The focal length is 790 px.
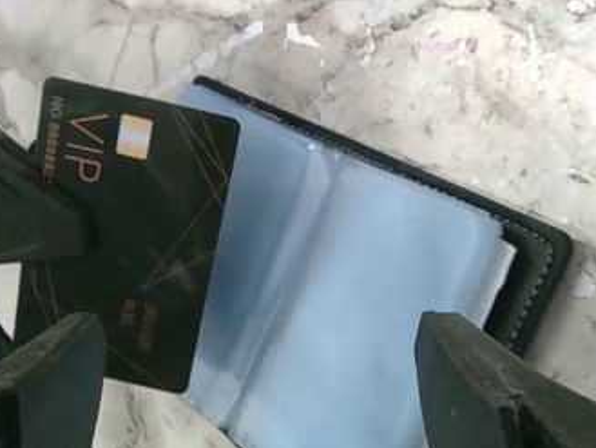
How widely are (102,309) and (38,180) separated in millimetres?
41

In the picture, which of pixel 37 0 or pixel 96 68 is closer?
pixel 96 68

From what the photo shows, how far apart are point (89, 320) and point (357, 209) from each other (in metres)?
0.107

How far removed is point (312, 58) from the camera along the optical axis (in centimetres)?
26.3

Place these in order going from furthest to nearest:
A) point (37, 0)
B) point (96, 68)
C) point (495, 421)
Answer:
point (37, 0) > point (96, 68) > point (495, 421)

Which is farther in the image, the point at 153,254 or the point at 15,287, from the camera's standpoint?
the point at 15,287

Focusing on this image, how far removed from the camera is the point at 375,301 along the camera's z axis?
0.723 feet

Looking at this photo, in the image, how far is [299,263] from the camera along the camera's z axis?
241mm

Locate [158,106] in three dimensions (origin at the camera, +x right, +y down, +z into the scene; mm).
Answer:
(-37, -31, 207)

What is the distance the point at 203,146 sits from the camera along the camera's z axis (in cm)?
20.9

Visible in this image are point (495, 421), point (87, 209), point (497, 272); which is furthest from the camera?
point (87, 209)

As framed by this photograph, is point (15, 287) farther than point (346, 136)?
Yes

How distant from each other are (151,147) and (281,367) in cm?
7.7

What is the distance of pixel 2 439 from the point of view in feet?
0.317

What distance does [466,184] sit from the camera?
218 mm

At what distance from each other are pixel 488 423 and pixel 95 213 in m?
0.144

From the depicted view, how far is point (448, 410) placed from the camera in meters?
0.129

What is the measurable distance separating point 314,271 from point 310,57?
0.246 ft

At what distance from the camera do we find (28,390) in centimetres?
10.5

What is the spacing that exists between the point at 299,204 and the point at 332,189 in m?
0.012

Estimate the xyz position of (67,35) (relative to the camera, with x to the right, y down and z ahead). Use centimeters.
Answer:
(-10.7, -8.7, 36.5)

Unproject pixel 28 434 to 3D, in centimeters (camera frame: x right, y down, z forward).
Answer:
(-3.6, 2.8, 10.5)

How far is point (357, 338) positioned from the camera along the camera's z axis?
0.728 feet
